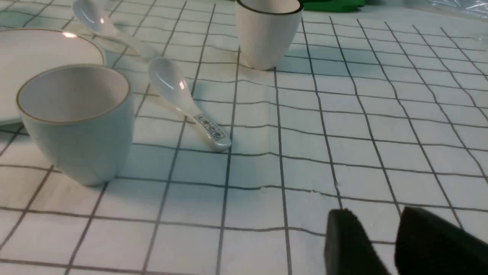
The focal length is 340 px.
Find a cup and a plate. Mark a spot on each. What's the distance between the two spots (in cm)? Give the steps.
Cup: pixel (76, 122), depth ~ 21.5 cm
Plate: pixel (38, 57), depth ~ 38.7 cm
Gap in the image plane ~ 15.3 cm
Depth gap = 38.7 - 21.5 = 17.2 cm
Total distance = sqrt(gap in the image plane**2 + depth gap**2) = sqrt(15.3**2 + 17.2**2) = 23.0 cm
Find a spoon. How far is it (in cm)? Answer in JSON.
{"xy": [99, 23], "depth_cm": 47.8}
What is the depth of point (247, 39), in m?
0.40
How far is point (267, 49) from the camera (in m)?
0.40
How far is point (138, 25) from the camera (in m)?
0.49
